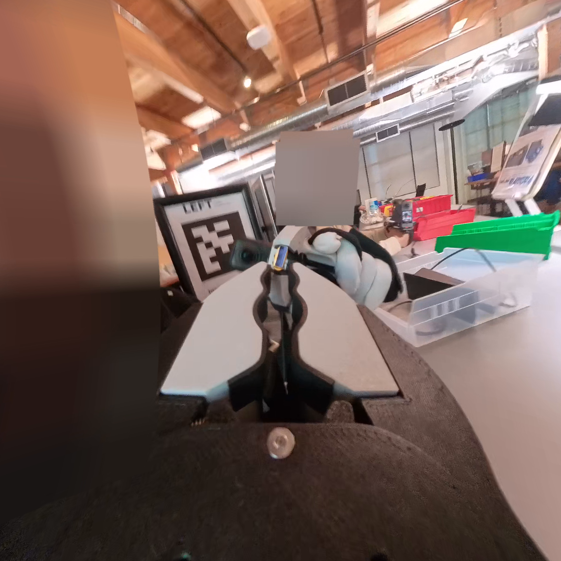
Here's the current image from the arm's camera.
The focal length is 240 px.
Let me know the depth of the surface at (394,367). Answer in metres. 0.070 m
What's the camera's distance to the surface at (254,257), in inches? 11.5 in
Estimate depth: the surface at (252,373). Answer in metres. 0.069 m
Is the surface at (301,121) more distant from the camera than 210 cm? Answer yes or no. yes
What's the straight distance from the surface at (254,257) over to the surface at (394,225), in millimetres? 1171 mm
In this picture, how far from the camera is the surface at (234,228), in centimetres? 62.6 cm
